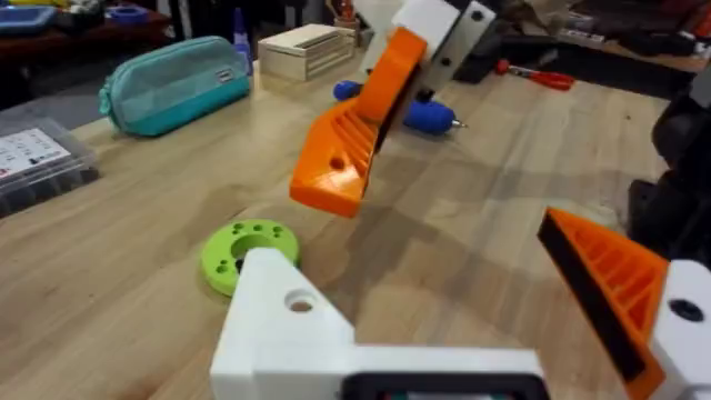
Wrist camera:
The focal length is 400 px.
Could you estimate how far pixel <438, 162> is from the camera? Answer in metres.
0.560 m
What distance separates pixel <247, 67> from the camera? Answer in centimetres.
71.0 cm
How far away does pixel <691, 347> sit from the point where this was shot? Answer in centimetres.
9.9 cm
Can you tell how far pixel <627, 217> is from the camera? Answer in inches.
19.0 in
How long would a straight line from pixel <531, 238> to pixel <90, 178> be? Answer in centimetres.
51.3 cm
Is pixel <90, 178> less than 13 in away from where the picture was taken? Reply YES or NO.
NO
